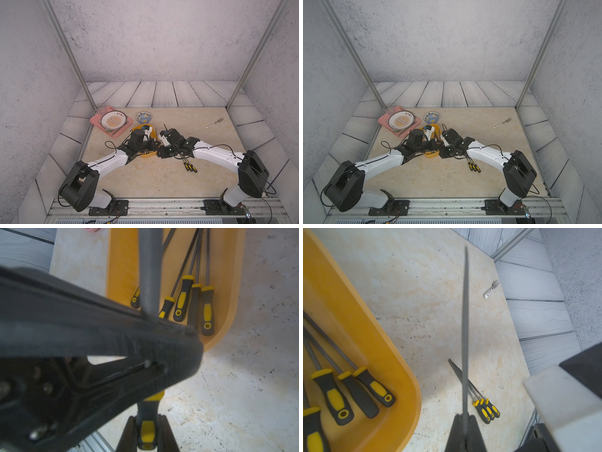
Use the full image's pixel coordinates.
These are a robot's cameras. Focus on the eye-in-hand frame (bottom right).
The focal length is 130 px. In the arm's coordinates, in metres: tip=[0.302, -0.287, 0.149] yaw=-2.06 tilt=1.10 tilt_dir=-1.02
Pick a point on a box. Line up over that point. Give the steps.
Box: at (386, 348)
Going straight down, the gripper lands at: (414, 411)
Gap right in the picture ≈ -0.042 m
Gap up in the picture ≈ 0.062 m
Picture right, in the arm's axes = (cos(yaw), sin(yaw)) = (cos(-2.06), sin(-2.06)) = (-0.470, -0.883)
Picture up, in the arm's axes = (-sin(yaw), cos(yaw)) = (0.883, -0.470)
Move = gap right × picture right + gap up × picture up = -0.042 × (-0.470, -0.883) + 0.062 × (0.883, -0.470) = (0.074, 0.008) m
Target = tip + move = (0.302, -0.287) + (0.074, 0.008) = (0.376, -0.279) m
Length of the move = √(0.074² + 0.008²) = 0.074 m
Lined up before the move (within 0.02 m)? 0.074 ≥ 0.02, so no
